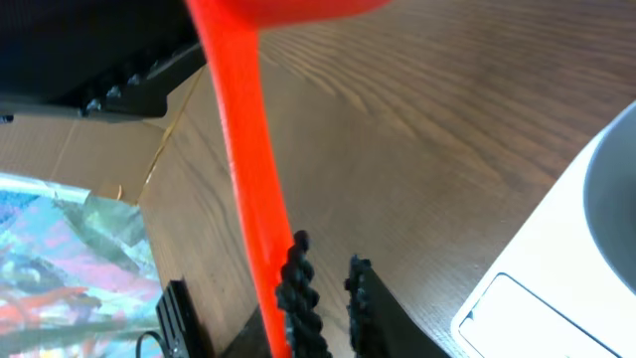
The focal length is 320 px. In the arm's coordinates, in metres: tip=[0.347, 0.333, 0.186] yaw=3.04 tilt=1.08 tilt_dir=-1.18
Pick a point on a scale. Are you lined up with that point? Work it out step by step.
Scale: pixel (549, 307)
Going straight down, the gripper lands at: (489, 318)
Error right in the picture ~ 0.036 m
Error up in the picture ~ 0.005 m
Picture right, in the arm's axes = (cos(yaw), sin(yaw)) = (cos(3.04), sin(3.04)) = (-0.995, 0.101)
Picture up, in the arm's axes = (-sin(yaw), cos(yaw)) = (-0.101, -0.995)
Move = error right * picture right + error up * picture up = 0.036 * (-0.995, 0.101) + 0.005 * (-0.101, -0.995) = (-0.036, -0.001) m
Goal = tip + move = (0.347, 0.333) + (-0.036, -0.001) = (0.311, 0.332) m
Length of the move = sqrt((-0.036)**2 + (-0.001)**2) = 0.036 m
Lined up (within 0.02 m)? 0.036 >= 0.02, so no
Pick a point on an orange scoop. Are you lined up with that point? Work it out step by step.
Orange scoop: pixel (231, 20)
Going straight down, the gripper lands at: (489, 318)
Error right in the picture ~ 0.023 m (as if seen from straight overhead; perspective puts the point's pixel left of the landing spot)
Error up in the picture ~ 0.049 m
Picture right, in the arm's axes = (cos(yaw), sin(yaw)) = (cos(3.04), sin(3.04)) = (-0.995, 0.101)
Picture up, in the arm's axes = (-sin(yaw), cos(yaw)) = (-0.101, -0.995)
Move = error right * picture right + error up * picture up = 0.023 * (-0.995, 0.101) + 0.049 * (-0.101, -0.995) = (-0.028, -0.046) m
Goal = tip + move = (0.347, 0.333) + (-0.028, -0.046) = (0.319, 0.287) m
Length of the move = sqrt((-0.028)**2 + (-0.046)**2) = 0.054 m
Lined up (within 0.02 m)? 0.054 >= 0.02, so no
